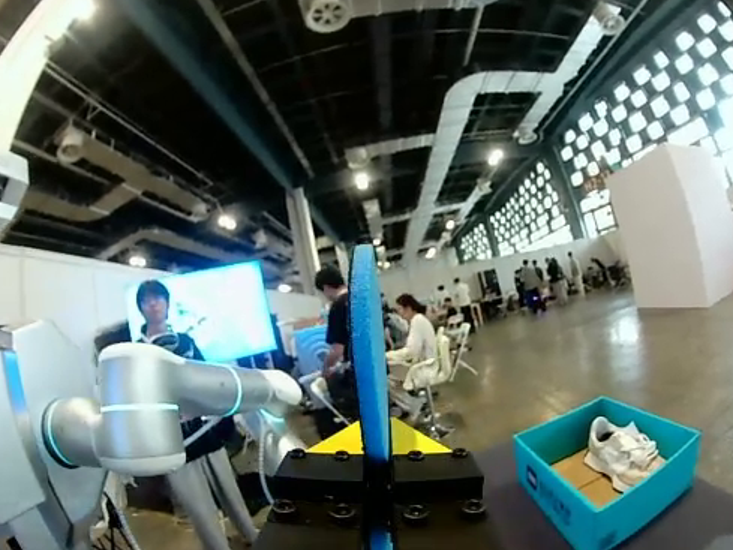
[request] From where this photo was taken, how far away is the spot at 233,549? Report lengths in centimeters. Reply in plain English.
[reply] That's 132 centimeters.
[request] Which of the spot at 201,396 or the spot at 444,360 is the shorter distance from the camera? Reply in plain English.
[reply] Going with the spot at 201,396.
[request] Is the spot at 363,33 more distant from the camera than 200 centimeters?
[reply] yes
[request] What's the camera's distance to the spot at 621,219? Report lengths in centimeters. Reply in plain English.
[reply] 446 centimeters from the camera.
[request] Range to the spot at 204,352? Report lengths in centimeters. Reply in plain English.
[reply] Estimated at 188 centimeters.
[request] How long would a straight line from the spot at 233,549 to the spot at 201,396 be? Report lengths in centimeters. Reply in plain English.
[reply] Approximately 190 centimeters.
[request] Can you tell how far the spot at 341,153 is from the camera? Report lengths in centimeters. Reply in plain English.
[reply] That's 613 centimeters.
